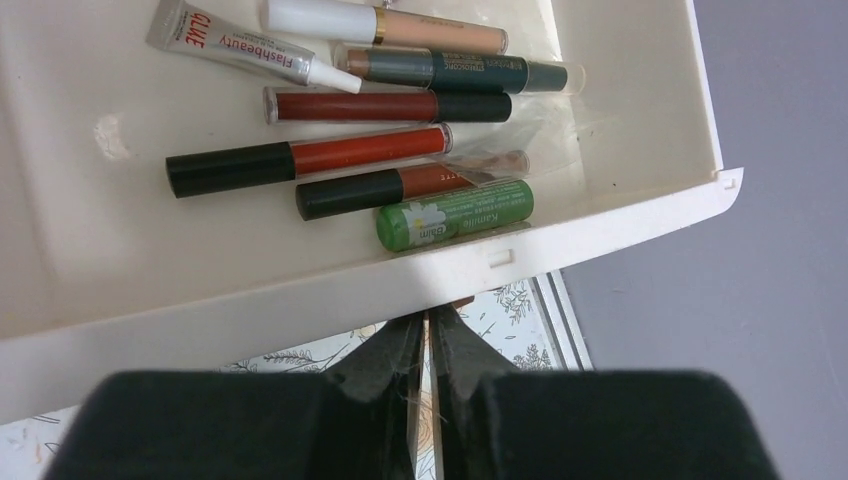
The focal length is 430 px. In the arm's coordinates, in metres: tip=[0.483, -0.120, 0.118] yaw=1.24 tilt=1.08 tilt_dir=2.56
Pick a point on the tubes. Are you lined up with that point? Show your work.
Tubes: pixel (351, 150)
Going straight down, the gripper lands at: (425, 298)
Gap right in the image ≈ -0.023 m
Gap up in the image ≈ 0.057 m
Image right, in the arm's axes = (cos(yaw), sin(yaw)) = (cos(1.24), sin(1.24)) = (0.325, 0.946)
Image up, in the arm's axes = (-sin(yaw), cos(yaw)) = (-0.946, 0.325)
Move = gap right × image right + gap up × image up = -0.023 × (0.325, 0.946) + 0.057 × (-0.946, 0.325) = (-0.061, -0.003) m
Goal = tip + move = (0.483, -0.120) + (-0.061, -0.003) = (0.422, -0.123) m
Distance to move = √((-0.061)² + (-0.003)²) = 0.061 m
Lined up (within 0.02 m)? 0.061 ≥ 0.02, so no
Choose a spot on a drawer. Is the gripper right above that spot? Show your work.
Drawer: pixel (600, 230)
Going straight down, the gripper lands at: (425, 298)
Gap right in the image ≈ 0.049 m
Gap up in the image ≈ 0.022 m
Image right, in the arm's axes = (cos(yaw), sin(yaw)) = (cos(1.24), sin(1.24)) = (0.325, 0.946)
Image up, in the arm's axes = (-sin(yaw), cos(yaw)) = (-0.946, 0.325)
Move = gap right × image right + gap up × image up = 0.049 × (0.325, 0.946) + 0.022 × (-0.946, 0.325) = (-0.005, 0.054) m
Goal = tip + move = (0.483, -0.120) + (-0.005, 0.054) = (0.478, -0.066) m
Distance to move = √((-0.005)² + 0.054²) = 0.054 m
Lined up (within 0.02 m)? 0.054 ≥ 0.02, so no
